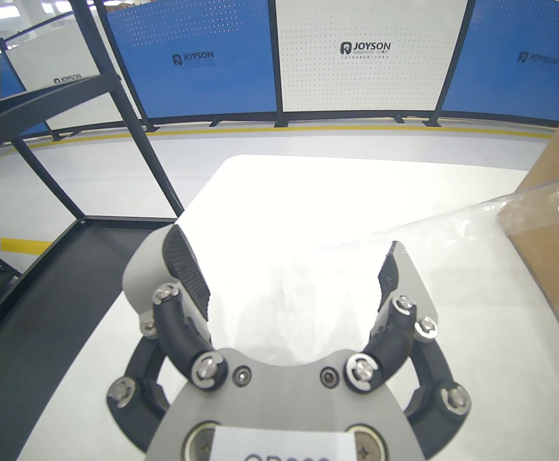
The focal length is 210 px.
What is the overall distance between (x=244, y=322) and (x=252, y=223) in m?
0.12

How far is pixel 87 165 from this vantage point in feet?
5.62

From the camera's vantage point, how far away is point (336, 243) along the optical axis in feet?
0.74

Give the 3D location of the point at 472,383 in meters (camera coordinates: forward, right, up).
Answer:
(0.130, 0.128, -0.106)

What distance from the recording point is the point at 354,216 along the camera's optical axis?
25.1cm

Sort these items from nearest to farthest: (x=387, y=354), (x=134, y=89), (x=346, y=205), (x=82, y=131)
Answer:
1. (x=387, y=354)
2. (x=346, y=205)
3. (x=134, y=89)
4. (x=82, y=131)

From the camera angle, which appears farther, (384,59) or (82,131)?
(82,131)

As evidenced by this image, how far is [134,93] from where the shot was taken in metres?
1.94

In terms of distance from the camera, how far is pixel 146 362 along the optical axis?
0.228ft

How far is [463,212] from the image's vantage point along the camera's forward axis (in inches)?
9.48

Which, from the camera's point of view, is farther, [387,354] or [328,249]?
[328,249]

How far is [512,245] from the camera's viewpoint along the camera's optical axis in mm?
204

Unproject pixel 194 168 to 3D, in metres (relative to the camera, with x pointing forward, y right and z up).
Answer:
(1.565, -0.685, 0.468)

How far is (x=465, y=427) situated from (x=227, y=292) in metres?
0.19

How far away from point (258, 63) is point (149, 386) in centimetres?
223.9

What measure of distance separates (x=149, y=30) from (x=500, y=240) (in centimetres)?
251.3

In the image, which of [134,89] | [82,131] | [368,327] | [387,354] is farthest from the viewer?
[82,131]

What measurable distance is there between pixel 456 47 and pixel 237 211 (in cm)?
239.1

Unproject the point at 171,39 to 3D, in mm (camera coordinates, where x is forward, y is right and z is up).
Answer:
(1613, -943, 1578)

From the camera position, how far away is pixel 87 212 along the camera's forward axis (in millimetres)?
1268

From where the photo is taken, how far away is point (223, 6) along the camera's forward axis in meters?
1.46

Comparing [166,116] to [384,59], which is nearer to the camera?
[384,59]

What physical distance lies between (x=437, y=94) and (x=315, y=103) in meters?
1.09
